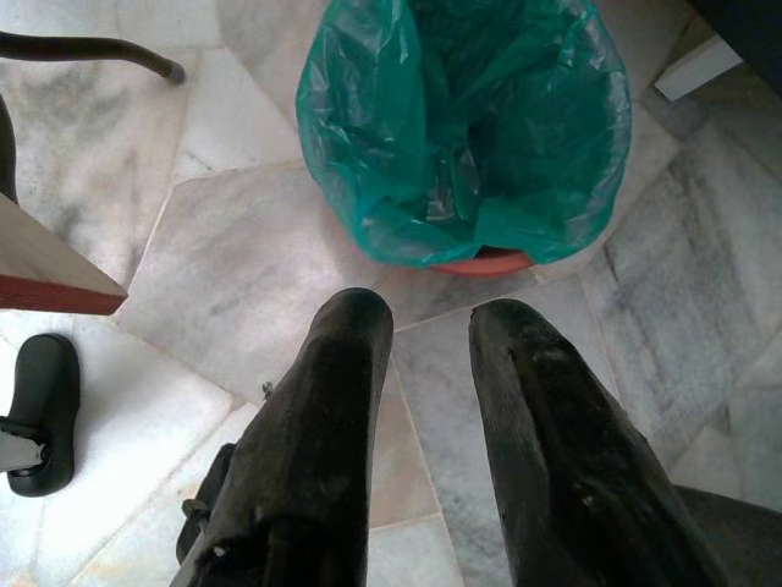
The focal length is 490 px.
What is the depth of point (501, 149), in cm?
57.1
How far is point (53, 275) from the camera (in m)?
0.293
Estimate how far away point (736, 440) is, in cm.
70.3
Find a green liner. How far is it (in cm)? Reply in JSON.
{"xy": [471, 122], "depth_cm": 58.5}
